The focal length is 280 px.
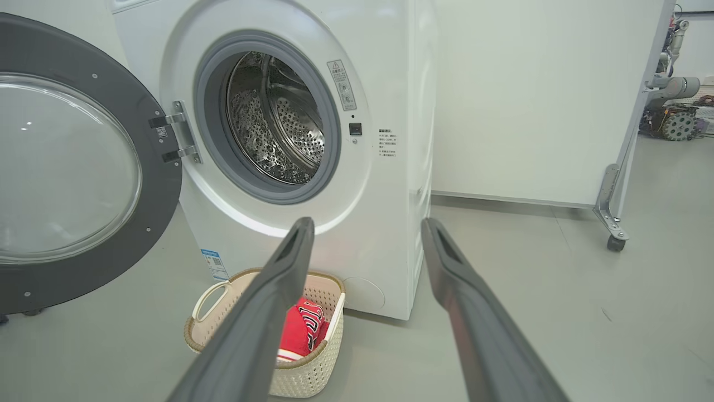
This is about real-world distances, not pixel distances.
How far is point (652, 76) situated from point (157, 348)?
1470 millimetres

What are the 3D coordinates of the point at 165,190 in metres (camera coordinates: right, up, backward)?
(-0.402, 0.072, -0.572)

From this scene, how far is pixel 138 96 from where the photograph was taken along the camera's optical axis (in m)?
0.509

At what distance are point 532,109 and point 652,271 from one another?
1.850 feet

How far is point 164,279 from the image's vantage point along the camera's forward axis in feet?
2.900

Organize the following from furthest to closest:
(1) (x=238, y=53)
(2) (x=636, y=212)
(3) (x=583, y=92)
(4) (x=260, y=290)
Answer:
(2) (x=636, y=212) → (3) (x=583, y=92) → (1) (x=238, y=53) → (4) (x=260, y=290)

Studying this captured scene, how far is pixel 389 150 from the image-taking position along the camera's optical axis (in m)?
0.455

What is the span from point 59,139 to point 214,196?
289mm

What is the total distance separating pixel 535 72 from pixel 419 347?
2.751ft

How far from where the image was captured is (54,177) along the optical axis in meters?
0.407

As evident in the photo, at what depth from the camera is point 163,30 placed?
478mm

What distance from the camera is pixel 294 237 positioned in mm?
101

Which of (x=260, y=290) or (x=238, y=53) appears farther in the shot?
(x=238, y=53)

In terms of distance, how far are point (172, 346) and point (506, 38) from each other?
4.002 ft

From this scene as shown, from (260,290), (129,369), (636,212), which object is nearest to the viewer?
(260,290)

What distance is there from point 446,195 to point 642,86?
0.657 metres

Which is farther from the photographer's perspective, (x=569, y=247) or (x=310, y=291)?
(x=569, y=247)

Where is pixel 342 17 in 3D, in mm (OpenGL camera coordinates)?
(-20, 297, -387)

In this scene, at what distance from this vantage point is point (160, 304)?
78.2cm

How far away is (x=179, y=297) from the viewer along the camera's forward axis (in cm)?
80.6

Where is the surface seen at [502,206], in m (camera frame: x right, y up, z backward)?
(0.600, 0.075, -1.114)

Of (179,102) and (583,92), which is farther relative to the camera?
(583,92)

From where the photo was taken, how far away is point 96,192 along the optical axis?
1.499ft
